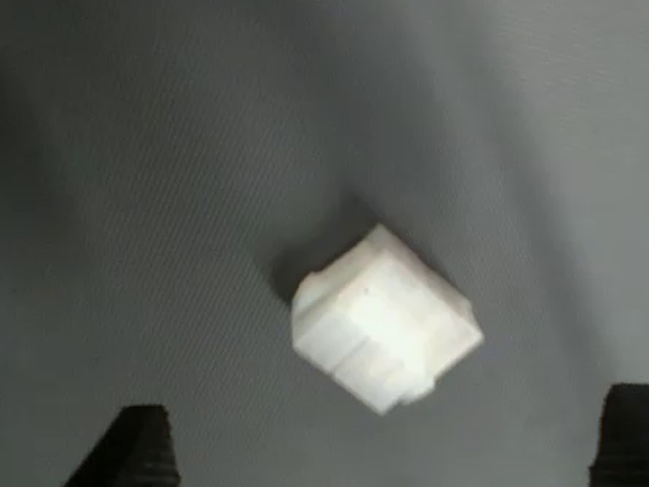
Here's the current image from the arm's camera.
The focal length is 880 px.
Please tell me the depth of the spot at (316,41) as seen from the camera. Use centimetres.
14.0 cm
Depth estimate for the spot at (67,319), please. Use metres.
0.161 m
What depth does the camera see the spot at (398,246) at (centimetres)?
15.4 cm
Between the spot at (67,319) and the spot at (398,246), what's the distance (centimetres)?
6.0 cm
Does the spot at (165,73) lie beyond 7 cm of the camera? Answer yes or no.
yes
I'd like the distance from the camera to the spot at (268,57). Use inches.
5.5 in
